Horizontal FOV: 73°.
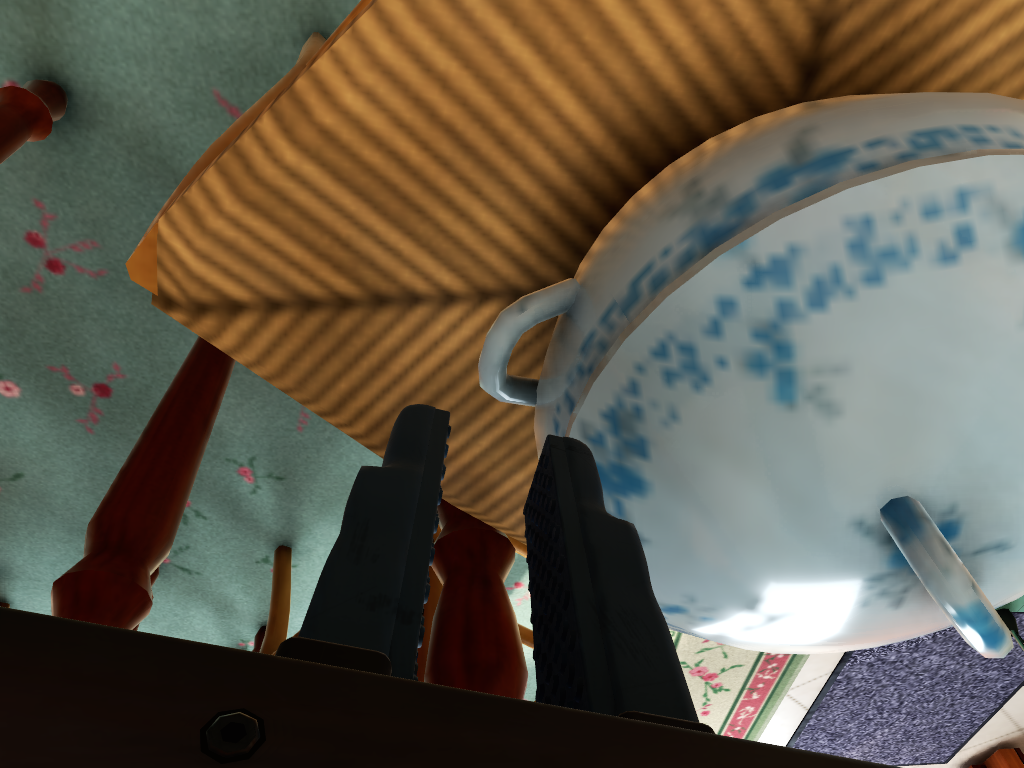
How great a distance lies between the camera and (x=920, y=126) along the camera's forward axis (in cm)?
18.1

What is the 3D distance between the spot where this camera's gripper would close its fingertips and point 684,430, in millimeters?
66

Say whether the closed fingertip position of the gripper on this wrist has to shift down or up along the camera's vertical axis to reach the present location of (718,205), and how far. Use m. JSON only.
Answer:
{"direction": "up", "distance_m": 0.066}

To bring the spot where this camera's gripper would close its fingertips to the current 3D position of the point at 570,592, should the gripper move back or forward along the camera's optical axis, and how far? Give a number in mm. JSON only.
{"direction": "back", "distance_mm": 49}

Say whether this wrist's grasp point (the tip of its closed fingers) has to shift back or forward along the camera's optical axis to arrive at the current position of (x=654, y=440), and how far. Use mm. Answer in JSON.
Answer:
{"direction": "forward", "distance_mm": 45}

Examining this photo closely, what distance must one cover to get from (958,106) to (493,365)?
0.149 metres

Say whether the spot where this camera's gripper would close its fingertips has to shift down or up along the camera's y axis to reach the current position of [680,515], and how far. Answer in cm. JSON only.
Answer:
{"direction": "down", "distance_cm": 2.2}

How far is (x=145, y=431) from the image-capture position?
56.5cm

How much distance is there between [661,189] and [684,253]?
0.119 ft

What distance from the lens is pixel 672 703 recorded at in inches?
3.36

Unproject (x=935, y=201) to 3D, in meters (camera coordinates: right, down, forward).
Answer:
(0.102, -0.044, 0.166)

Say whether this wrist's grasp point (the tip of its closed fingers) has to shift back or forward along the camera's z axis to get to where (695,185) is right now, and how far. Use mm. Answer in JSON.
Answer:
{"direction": "forward", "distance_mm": 46}

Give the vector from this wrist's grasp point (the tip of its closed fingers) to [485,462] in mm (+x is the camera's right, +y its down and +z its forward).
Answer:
(-9, 26, 228)

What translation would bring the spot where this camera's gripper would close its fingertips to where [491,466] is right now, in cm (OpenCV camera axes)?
(-0.6, 2.9, 23.0)

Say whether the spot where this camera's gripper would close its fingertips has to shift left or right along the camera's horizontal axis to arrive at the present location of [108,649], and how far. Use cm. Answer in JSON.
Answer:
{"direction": "left", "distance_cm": 2.8}

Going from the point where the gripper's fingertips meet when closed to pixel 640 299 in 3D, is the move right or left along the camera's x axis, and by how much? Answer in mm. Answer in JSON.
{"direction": "right", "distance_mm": 42}

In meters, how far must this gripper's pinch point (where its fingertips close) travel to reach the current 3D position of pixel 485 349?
0.076

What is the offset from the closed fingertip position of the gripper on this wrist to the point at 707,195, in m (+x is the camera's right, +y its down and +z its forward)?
(0.060, -0.070, 0.042)

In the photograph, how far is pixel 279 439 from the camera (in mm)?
963
